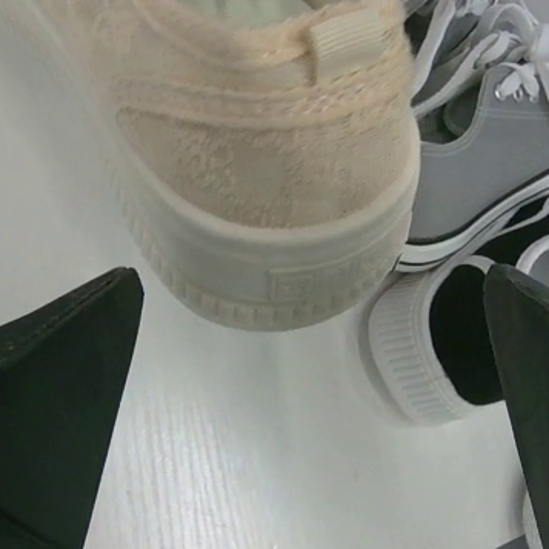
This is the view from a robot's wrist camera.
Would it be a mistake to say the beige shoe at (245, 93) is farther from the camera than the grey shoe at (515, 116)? yes
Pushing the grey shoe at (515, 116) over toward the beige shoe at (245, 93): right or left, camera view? left
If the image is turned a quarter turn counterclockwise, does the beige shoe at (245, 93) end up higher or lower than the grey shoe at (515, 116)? lower
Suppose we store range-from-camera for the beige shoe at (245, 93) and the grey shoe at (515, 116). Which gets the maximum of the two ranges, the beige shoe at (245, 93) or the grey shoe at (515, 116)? the grey shoe
